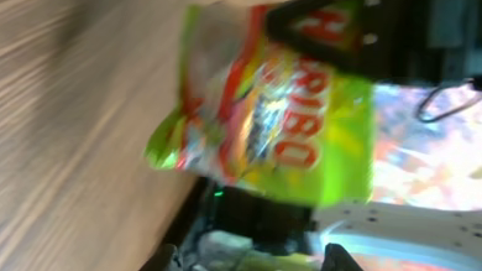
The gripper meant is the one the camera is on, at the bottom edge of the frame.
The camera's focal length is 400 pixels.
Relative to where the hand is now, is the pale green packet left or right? right
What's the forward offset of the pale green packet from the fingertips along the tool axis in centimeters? 14.0 cm
